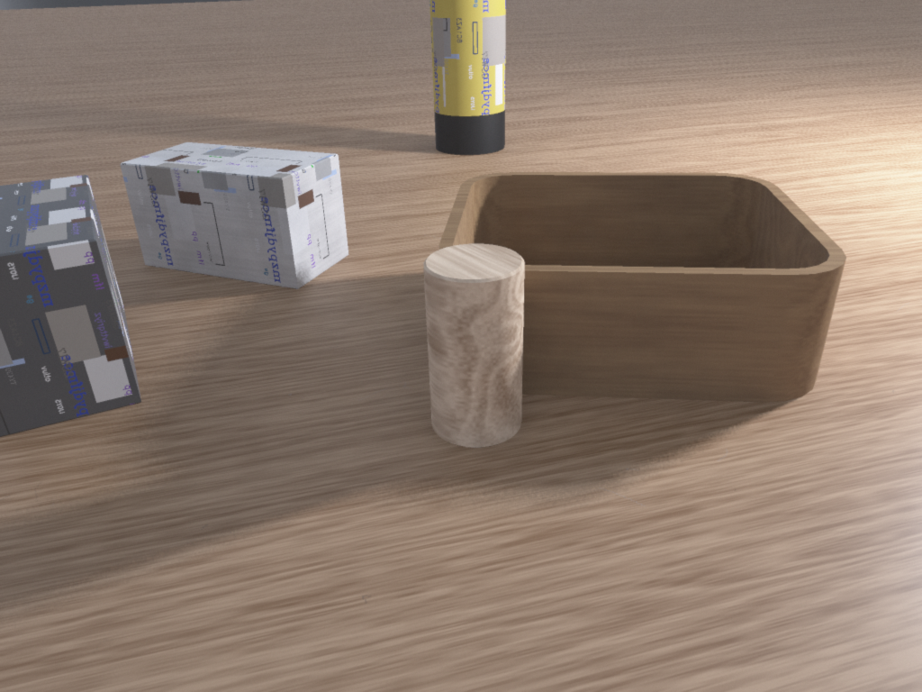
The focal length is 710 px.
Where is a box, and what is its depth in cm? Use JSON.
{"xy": [239, 212], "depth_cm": 44.2}
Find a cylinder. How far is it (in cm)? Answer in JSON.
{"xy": [474, 342], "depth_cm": 27.7}
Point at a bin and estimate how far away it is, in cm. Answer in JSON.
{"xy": [659, 307], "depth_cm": 31.0}
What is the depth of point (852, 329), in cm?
38.7
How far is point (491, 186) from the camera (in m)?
0.445
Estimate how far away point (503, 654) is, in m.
0.212
